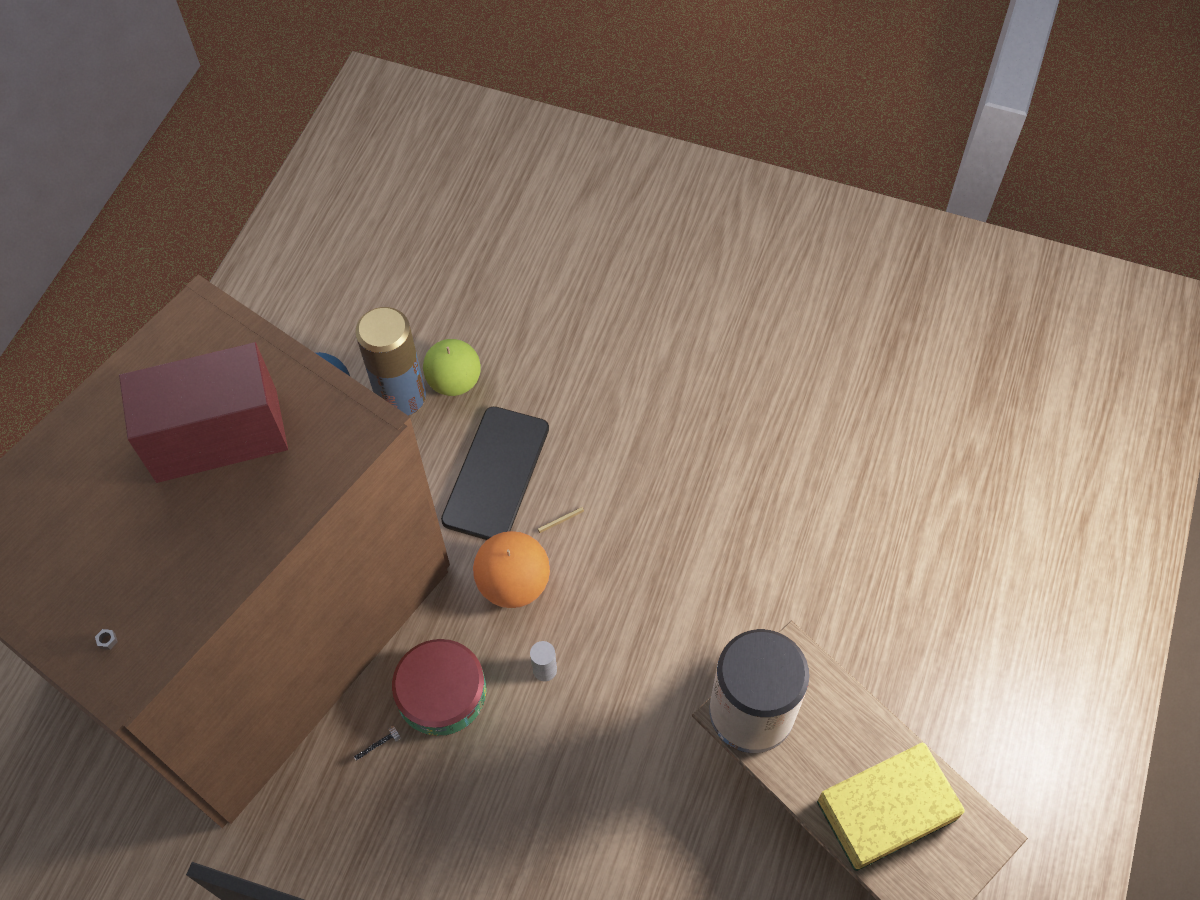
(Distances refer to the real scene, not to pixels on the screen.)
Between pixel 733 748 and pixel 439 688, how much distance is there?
0.903ft

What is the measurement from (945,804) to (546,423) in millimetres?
550

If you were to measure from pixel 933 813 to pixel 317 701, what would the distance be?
549 mm

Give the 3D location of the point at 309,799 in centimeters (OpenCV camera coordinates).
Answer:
(-26.4, 31.8, 121.0)

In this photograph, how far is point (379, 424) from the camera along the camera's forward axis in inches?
41.76

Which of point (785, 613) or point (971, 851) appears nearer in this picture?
point (971, 851)

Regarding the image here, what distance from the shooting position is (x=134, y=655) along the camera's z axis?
3.181ft

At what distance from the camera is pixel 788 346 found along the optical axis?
143.9 cm

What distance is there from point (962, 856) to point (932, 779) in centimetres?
6.8

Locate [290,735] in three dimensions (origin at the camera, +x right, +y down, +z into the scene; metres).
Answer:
(-0.280, 0.258, 1.204)

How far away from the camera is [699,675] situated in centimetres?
126.2

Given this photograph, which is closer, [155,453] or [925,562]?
[155,453]

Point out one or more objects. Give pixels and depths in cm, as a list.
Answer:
- can (439, 687): 122.3 cm
- phone (495, 473): 135.9 cm

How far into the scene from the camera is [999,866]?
109.9cm

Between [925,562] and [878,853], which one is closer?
[878,853]

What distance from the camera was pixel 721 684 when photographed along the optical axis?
106.5cm

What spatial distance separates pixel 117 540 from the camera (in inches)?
39.93

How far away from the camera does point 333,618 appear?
1143 millimetres
